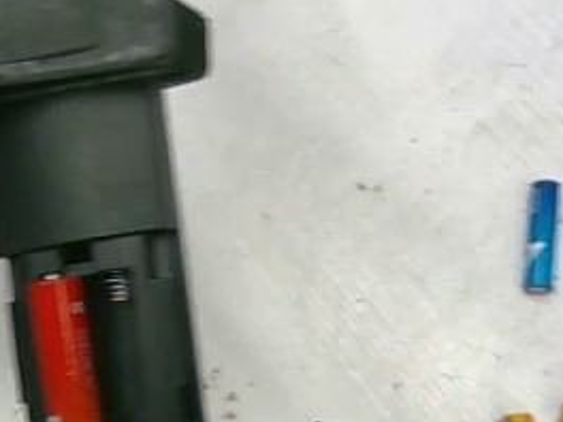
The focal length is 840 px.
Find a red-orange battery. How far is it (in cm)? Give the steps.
Pixel: (62, 333)
Endpoints: (43, 391), (96, 385)
Span in the image = sqrt((96 - 43)^2 + (391 - 385)^2) = 53 px
Actual span ≈ 1.0 cm
Distance from the camera = focal length * actual span / span in the image = 840 * 1.0 / 53 = 15.8 cm
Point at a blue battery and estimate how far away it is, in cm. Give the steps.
Pixel: (540, 254)
Endpoints: (537, 293), (546, 183)
Span in the image = sqrt((546 - 537)^2 + (293 - 183)^2) = 110 px
Actual span ≈ 4.3 cm
Distance from the camera = focal length * actual span / span in the image = 840 * 4.3 / 110 = 32.8 cm
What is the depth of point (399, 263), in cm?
33.4
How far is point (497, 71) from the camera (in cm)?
34.2
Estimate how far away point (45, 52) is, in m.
0.15
